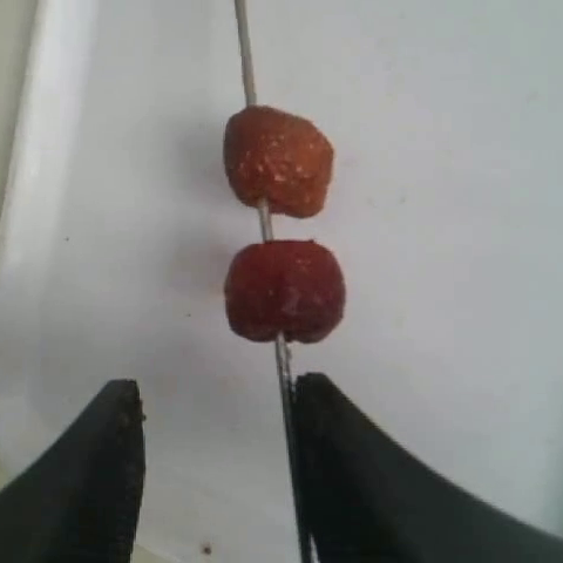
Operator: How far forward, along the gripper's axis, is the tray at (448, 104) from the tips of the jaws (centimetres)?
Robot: 3.8
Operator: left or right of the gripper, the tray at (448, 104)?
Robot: right
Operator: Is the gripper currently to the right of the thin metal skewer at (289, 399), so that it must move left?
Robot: No
